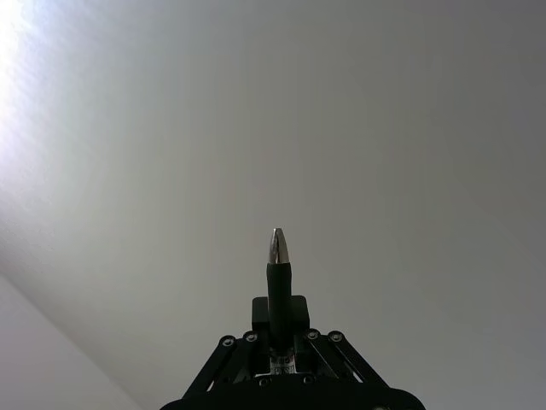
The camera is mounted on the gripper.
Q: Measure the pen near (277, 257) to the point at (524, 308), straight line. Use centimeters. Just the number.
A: 25.6
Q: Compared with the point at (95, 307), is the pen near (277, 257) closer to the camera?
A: Yes.
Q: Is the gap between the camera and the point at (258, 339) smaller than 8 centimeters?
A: No.
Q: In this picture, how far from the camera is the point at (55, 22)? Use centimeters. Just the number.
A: 37.8
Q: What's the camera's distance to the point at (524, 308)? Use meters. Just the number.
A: 0.280
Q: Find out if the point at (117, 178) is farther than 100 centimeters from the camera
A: No.
